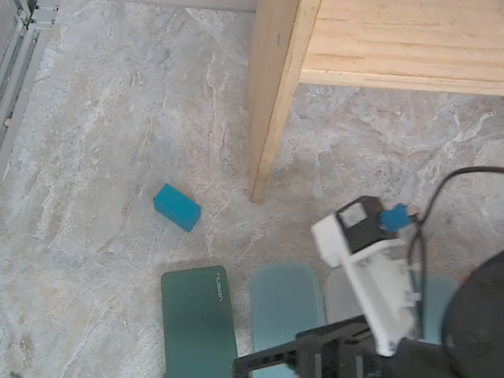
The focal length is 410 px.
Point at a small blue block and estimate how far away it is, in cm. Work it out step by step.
Pixel: (175, 206)
Endpoints: (157, 194), (197, 221)
Size in the image = √((197 − 157)² + (221 − 194)²) = 48 px
Real size ≈ 5.3 cm
Depth = focal length × real size / size in the image = 410 × 5.3 / 48 = 45.3 cm
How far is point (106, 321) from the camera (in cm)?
40.9
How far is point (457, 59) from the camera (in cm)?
32.0
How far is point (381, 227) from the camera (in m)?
0.27
